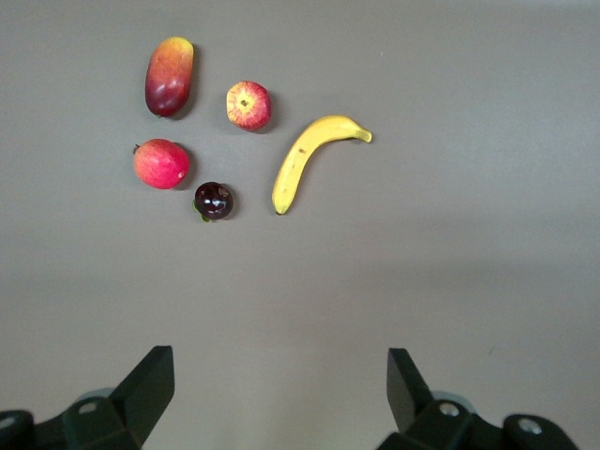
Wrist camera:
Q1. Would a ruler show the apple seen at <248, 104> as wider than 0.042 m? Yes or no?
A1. Yes

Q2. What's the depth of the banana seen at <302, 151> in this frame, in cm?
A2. 55.5

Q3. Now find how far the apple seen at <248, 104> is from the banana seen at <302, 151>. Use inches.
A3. 4.1

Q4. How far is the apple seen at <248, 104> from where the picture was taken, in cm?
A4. 52.5

